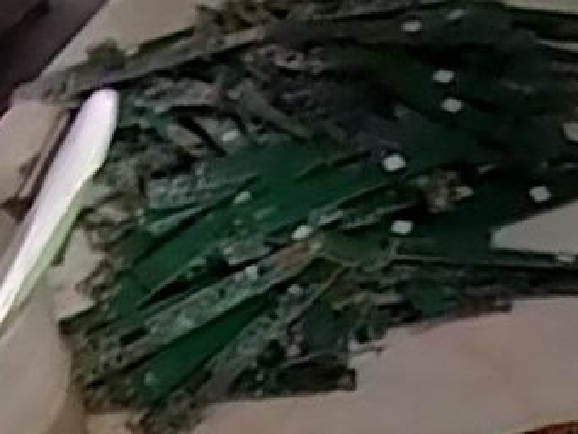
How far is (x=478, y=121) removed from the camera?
49.7 cm

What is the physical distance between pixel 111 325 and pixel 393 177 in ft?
0.39

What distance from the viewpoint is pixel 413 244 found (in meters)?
0.46

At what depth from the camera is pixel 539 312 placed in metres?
0.45

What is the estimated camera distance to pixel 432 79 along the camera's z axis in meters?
0.51

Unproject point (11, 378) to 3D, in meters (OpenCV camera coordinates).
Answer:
(-0.072, 0.042, 0.324)

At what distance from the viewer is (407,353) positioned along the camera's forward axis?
1.444 feet

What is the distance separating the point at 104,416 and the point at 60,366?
0.310ft

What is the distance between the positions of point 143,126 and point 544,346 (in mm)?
206

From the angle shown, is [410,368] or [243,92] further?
[243,92]

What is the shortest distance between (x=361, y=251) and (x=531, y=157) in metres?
0.09

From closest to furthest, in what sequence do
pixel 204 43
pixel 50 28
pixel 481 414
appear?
pixel 481 414, pixel 204 43, pixel 50 28

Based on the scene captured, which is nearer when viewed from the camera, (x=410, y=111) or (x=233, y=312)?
(x=233, y=312)

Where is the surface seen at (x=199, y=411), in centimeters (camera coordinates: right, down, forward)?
(-3.0, 6.6, 42.4)

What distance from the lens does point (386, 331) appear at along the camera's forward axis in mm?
446

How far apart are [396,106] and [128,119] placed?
122mm

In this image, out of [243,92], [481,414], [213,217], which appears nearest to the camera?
[481,414]

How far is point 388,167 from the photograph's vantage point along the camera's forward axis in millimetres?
472

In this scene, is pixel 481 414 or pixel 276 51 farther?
pixel 276 51

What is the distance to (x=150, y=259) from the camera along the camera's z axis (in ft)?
1.52

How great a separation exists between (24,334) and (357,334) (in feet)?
0.48

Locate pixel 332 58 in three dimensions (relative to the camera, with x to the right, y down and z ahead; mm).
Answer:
(18, -66, 516)

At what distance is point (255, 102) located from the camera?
508mm
